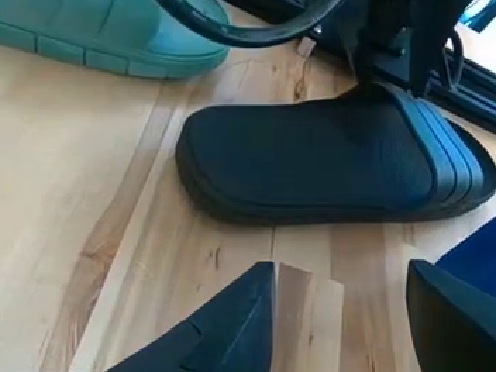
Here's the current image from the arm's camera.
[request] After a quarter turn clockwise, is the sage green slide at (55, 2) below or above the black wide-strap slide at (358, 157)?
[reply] above
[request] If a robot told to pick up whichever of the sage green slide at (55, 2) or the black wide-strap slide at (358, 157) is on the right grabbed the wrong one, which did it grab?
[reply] the sage green slide
